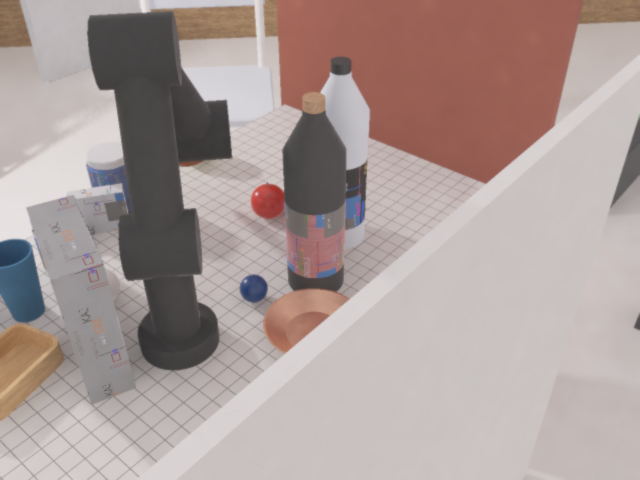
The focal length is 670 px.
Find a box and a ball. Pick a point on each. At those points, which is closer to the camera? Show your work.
Box: at (101, 207), depth ~ 112.8 cm
Ball: at (253, 288), depth ~ 99.2 cm
Depths: 99.2 < 112.8
Closer to the camera: ball
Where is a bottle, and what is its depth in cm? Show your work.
Location: (315, 199)
Edge pixels: (284, 192), (345, 192)
Size in the image = 345 - 284 = 61 px
Actual size ~ 8.4 cm
Distance = focal length * actual size / size in the image = 670 * 8.4 / 61 = 92.3 cm
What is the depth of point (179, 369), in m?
0.91
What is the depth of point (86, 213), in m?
1.13
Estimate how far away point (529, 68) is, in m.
1.10
